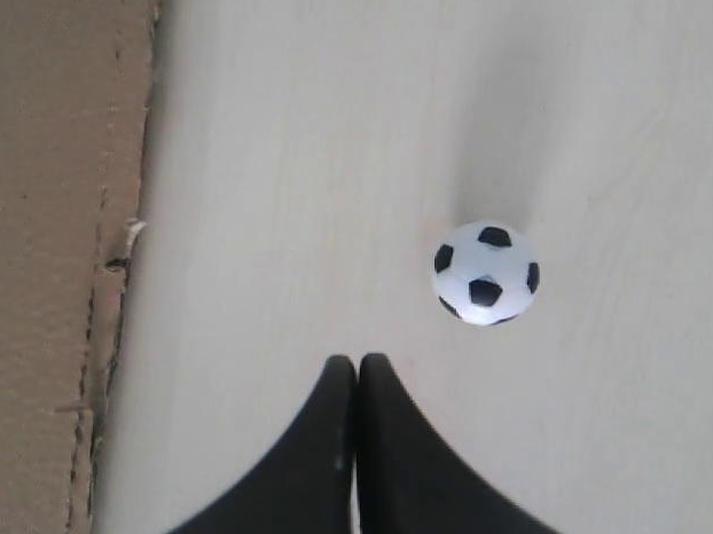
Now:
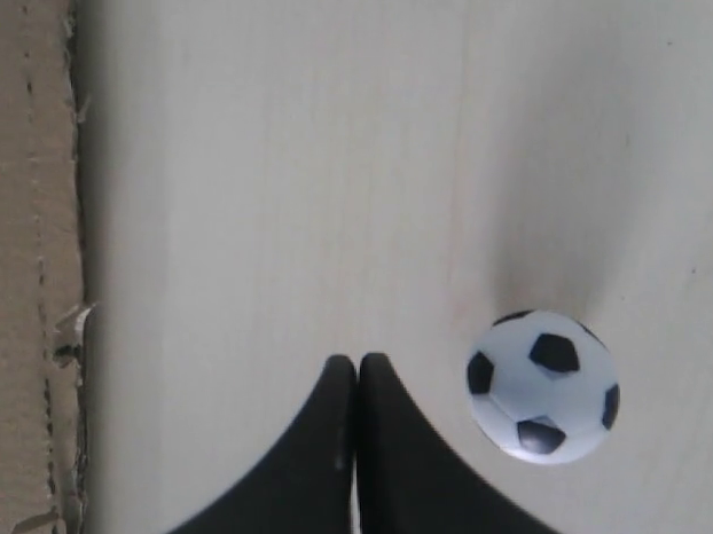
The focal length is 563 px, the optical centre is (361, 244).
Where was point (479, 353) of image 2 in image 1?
[443, 245]
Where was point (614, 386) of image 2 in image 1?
[536, 264]
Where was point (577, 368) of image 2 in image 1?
[510, 245]
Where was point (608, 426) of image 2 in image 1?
[532, 290]
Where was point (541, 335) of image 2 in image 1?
[486, 227]
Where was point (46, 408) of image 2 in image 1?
[88, 315]
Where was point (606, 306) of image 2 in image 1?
[531, 227]
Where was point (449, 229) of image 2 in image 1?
[422, 170]
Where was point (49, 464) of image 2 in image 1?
[83, 367]
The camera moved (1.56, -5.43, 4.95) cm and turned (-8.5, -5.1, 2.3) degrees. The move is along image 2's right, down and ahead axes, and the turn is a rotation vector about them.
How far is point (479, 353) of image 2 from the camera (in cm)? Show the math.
In image 1: (443, 245)
Lens distortion: small
With the camera's turn undone = (443, 245) rotated by (8.5, 5.1, -2.3) degrees = (495, 156)
Disparity in y = 156 - 353 = -197 px
Pixels from centre = 156 - 244 = -88 px
Depth = (focal length · move down - pixels from centre · move ahead) / disparity = (563 · (-5.43) - (-88) · 4.95) / (-197) = (-3057.09 - (-435.6)) / (-197) = -2621.49 / (-197) = 13.3 cm
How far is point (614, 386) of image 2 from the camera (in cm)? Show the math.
In image 1: (536, 264)
Lens distortion: small
With the camera's turn undone = (536, 264) rotated by (8.5, 5.1, -2.3) degrees = (593, 171)
Disparity in y = 171 - 386 = -215 px
Pixels from centre = 171 - 244 = -73 px
Depth = (focal length · move down - pixels from centre · move ahead) / disparity = (563 · (-5.43) - (-73) · 4.95) / (-215) = (-3057.09 - (-361.35)) / (-215) = -2695.74 / (-215) = 12.5 cm
